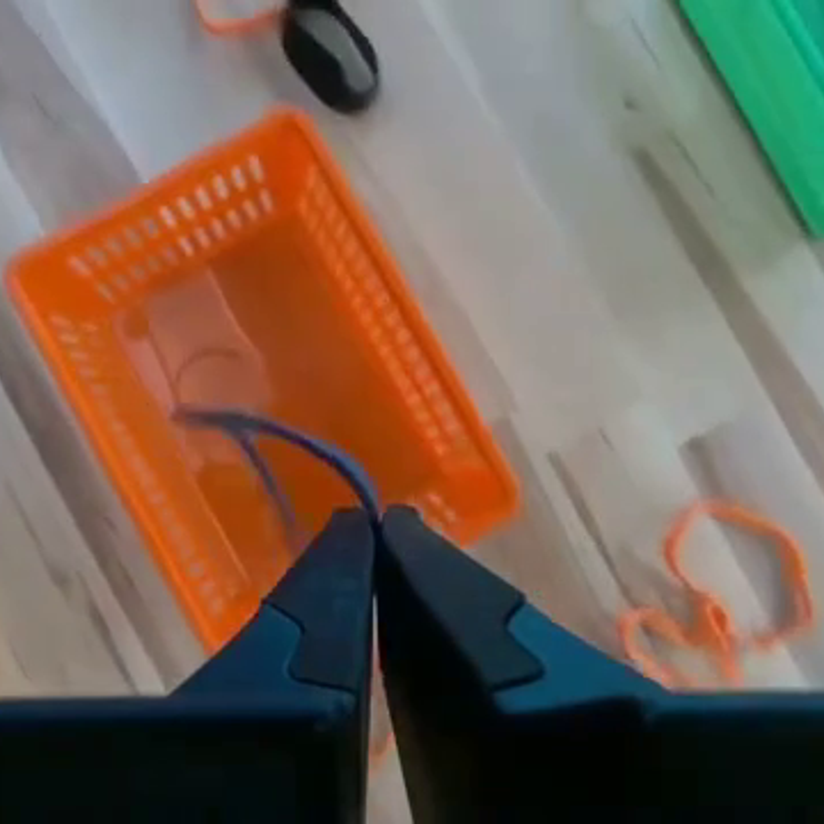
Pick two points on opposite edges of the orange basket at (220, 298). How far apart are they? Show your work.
Actual size ≈ 11.1 cm
Edges: (110, 472), (414, 303)
Size in pixels = sqrt((414 - 110)^2 + (472 - 303)^2) = 348 px
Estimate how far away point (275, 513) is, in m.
0.291
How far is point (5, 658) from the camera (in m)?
0.291
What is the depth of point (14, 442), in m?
0.294
